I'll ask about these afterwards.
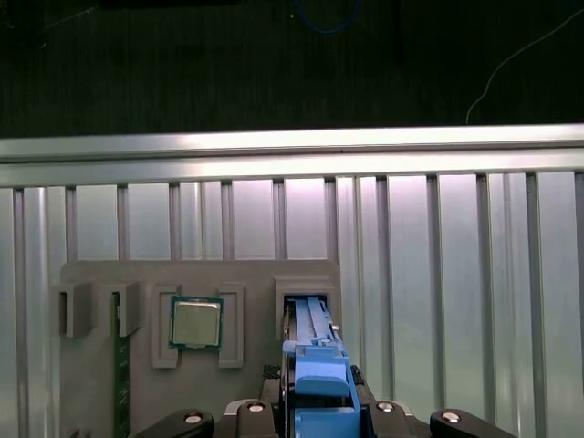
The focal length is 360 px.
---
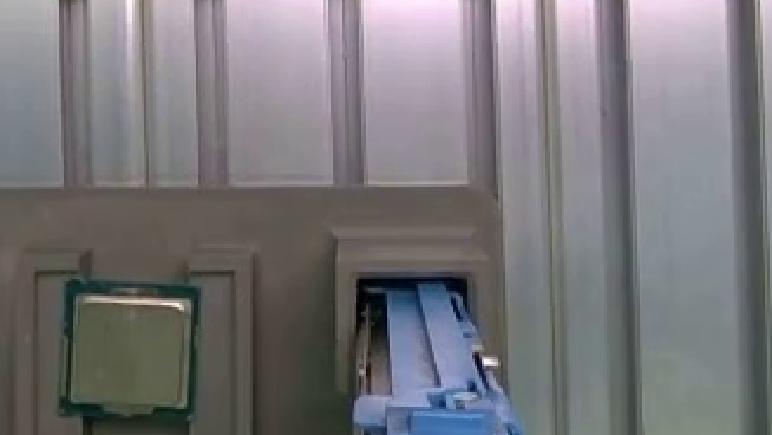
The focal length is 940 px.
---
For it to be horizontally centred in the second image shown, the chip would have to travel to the right.
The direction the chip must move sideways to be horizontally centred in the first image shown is right.
